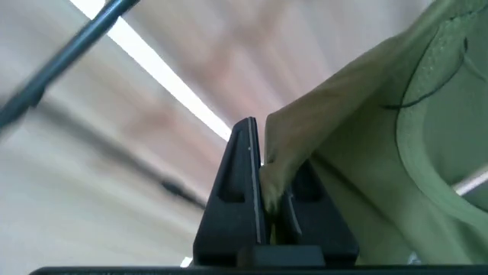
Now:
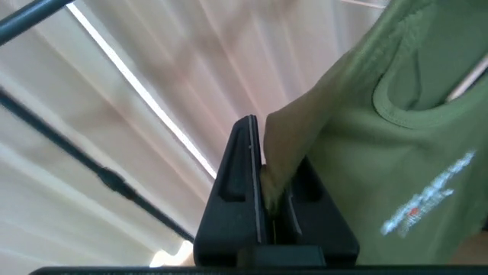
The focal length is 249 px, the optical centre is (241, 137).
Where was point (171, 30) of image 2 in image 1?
[207, 27]
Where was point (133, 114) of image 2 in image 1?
[179, 116]
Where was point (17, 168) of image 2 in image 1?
[85, 178]
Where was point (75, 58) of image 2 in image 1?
[121, 69]
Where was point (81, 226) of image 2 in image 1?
[144, 225]
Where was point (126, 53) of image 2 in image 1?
[167, 56]
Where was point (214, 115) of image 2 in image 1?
[258, 107]
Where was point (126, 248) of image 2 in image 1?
[185, 241]
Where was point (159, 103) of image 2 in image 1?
[203, 102]
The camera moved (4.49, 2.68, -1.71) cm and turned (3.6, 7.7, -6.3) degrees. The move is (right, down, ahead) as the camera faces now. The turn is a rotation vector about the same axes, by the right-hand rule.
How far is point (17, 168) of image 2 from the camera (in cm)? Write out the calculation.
Same point in image 1: (85, 178)
Lens distortion: small
Without the rotation = (85, 178) rotated by (-3.6, -7.7, 6.3) degrees = (27, 178)
Shift in x = 27 − 17 = 10 px
Pixels from centre = 27 − 241 = -214 px
Depth = (focal length × move right − pixels from centre × move ahead) ÷ shift = (249 × 4.49 − (-214) × (-1.71)) ÷ 10 = (1118.01 − 365.94) ÷ 10 = 752.07 ÷ 10 = 75.2 cm
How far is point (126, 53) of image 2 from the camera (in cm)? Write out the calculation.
Same point in image 1: (167, 56)
Lens distortion: small
Without the rotation = (167, 56) rotated by (-3.6, -7.7, 6.3) degrees = (140, 60)
Shift in x = 140 − 126 = 14 px
Pixels from centre = 140 − 241 = -101 px
Depth = (focal length × move right − pixels from centre × move ahead) ÷ shift = (249 × 4.49 − (-101) × (-1.71)) ÷ 14 = (1118.01 − 172.71) ÷ 14 = 945.3 ÷ 14 = 67.5 cm
